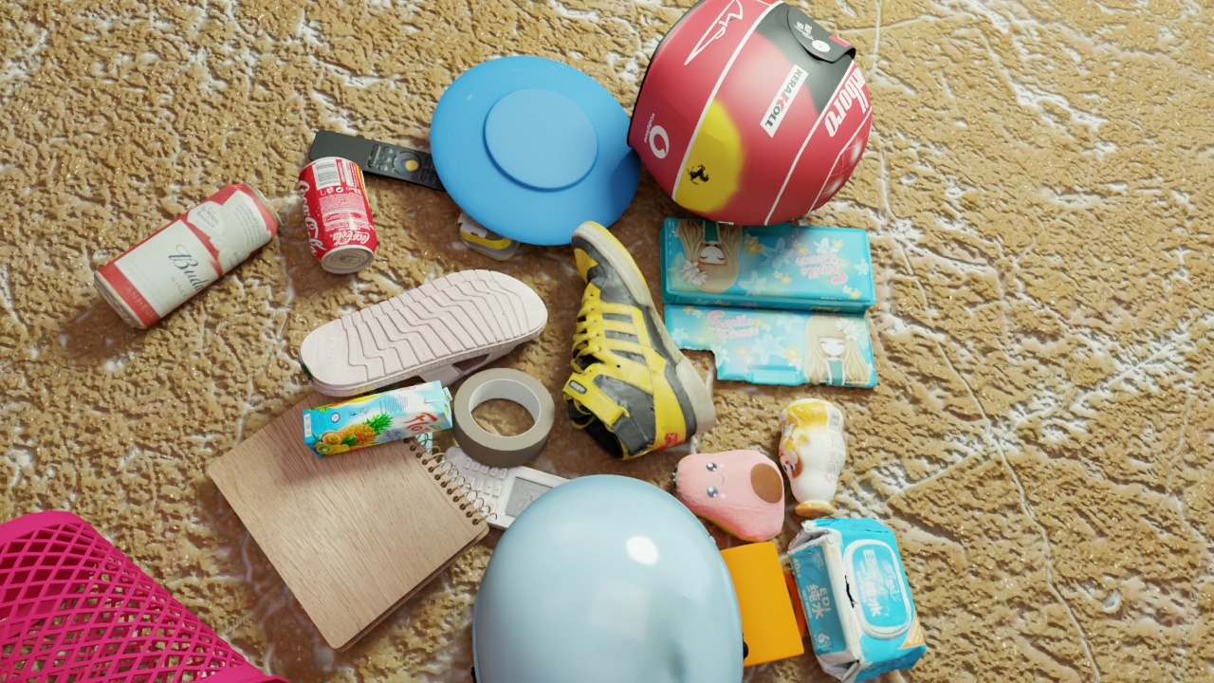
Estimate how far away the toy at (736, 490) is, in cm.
81.8
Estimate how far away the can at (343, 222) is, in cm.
87.0
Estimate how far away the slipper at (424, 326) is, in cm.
83.0
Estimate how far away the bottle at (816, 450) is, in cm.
83.6
